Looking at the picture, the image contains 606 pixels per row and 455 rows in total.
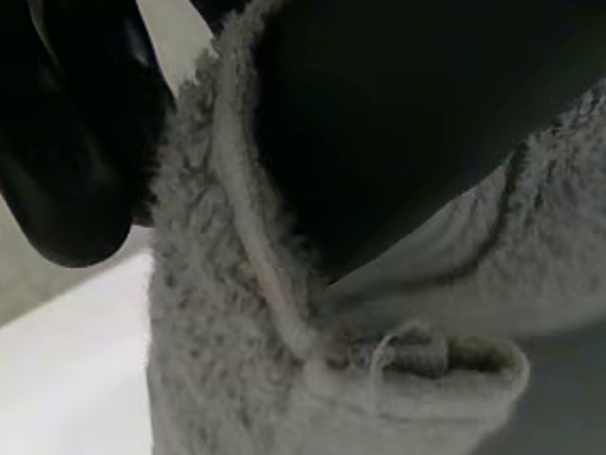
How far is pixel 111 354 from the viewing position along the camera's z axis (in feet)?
1.742

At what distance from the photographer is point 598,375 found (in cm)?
33.2

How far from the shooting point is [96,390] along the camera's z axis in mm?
490

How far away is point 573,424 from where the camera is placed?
311mm

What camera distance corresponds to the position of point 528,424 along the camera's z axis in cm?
32.0

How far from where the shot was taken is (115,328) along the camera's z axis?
573mm

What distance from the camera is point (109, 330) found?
0.574 m
